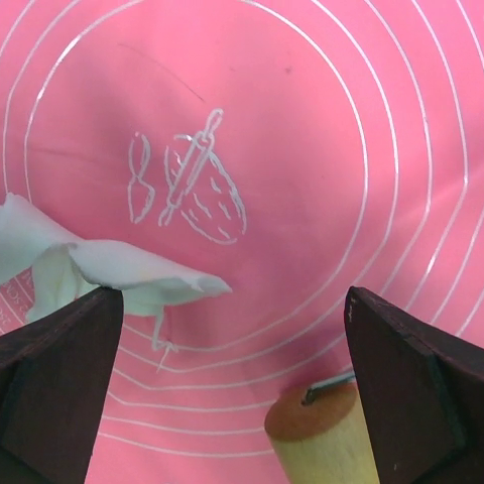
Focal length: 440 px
**Question:** Which direction, right or left, gets the dumpling wrapper near (77, 264) over to the wooden rolling pin near (318, 434)?
**Answer:** Right

**Question:** To get the dumpling wrapper near (77, 264) to the wooden rolling pin near (318, 434), which way does it have to go in the frame: down or up?
**Answer:** Down

